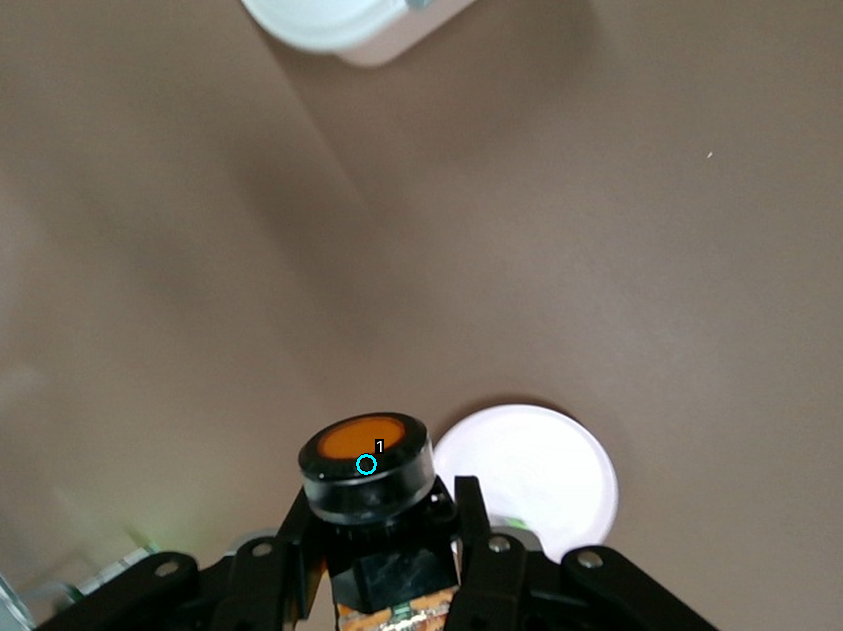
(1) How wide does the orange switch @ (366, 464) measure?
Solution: 3.2 centimeters
